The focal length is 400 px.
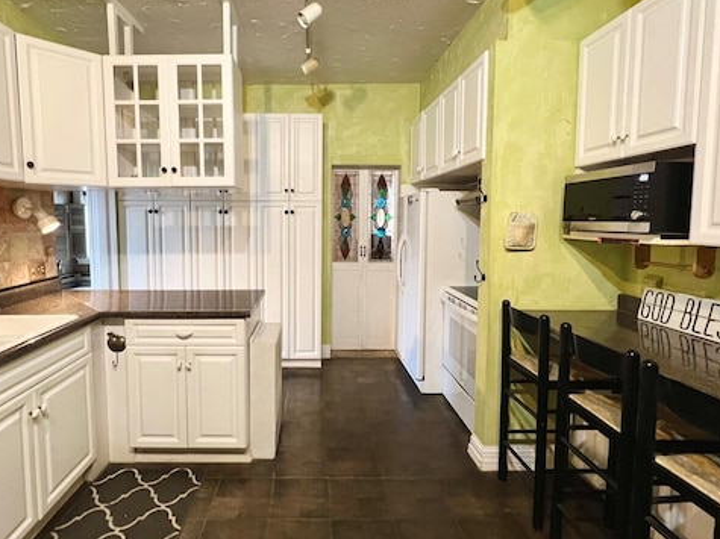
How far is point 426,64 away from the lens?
11.0 ft

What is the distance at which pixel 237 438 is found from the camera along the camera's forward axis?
89.8 inches

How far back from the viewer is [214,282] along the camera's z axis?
11.8 ft

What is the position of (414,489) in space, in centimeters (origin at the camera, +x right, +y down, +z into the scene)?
(27, 116, 224)

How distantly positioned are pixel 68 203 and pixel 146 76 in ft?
7.49

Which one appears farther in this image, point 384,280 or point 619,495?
point 384,280

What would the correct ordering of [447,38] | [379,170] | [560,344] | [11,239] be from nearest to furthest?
[560,344], [11,239], [447,38], [379,170]

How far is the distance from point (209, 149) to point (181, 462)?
1874mm

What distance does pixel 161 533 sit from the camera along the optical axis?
71.4 inches

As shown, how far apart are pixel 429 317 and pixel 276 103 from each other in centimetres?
242

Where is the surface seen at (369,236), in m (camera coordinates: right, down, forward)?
(0.07, -0.35, 4.29)

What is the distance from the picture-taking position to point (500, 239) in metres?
2.28

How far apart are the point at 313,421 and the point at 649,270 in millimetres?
2186

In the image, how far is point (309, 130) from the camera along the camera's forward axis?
3565 mm

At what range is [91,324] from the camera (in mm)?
2056

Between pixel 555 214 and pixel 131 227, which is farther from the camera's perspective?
pixel 131 227

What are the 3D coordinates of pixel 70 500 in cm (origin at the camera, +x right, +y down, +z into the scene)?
(-146, 116, 195)

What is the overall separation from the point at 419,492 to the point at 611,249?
5.44 feet

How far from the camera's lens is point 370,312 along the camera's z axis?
14.3 ft

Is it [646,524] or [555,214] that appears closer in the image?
[646,524]

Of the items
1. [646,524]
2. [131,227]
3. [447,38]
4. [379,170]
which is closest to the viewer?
[646,524]

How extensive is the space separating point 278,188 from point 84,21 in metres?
1.82

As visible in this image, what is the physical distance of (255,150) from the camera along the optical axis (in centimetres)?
352
